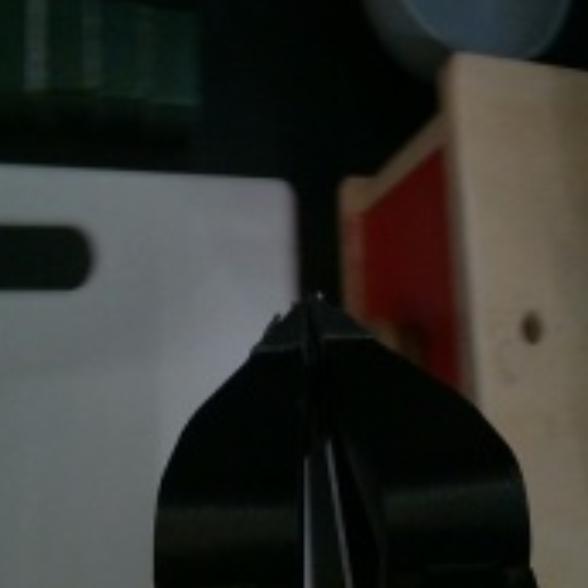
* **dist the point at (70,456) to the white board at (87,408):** 0.6 inches
